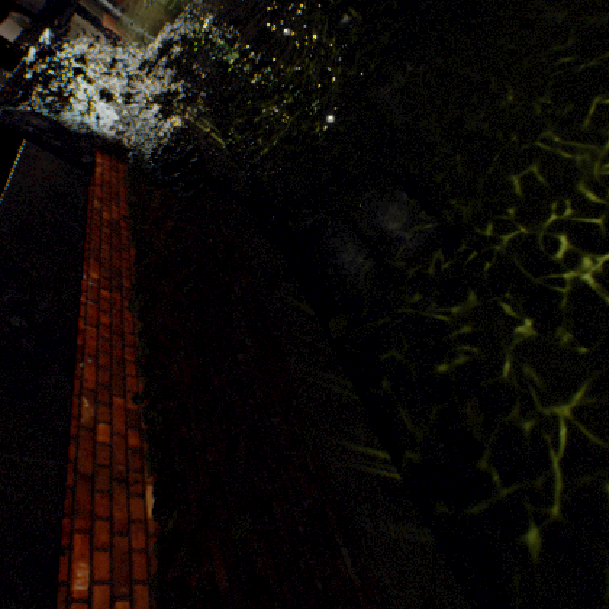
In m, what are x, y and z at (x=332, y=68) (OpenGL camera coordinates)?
(0.77, 6.26, -11.64)

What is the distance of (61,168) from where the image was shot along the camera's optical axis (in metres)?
5.08

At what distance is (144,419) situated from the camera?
3370 millimetres

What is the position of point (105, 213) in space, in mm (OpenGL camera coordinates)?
(-2081, 999, -5143)

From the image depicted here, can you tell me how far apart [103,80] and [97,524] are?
8.89m

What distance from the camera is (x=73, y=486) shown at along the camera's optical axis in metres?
2.72

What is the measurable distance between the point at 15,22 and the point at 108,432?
18487 mm

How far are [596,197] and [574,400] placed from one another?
2.83m

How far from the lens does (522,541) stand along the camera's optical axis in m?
4.52

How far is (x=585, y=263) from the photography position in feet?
18.2

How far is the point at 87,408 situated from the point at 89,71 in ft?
25.1

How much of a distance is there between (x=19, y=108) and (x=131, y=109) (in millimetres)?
1745

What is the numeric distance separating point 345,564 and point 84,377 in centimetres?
229

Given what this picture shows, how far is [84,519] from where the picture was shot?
263cm

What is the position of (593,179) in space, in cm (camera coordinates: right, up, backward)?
(404, 175, -588)

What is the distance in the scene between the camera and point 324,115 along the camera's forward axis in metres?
11.3

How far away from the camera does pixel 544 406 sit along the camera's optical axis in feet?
16.7

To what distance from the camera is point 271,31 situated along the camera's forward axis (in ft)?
53.0
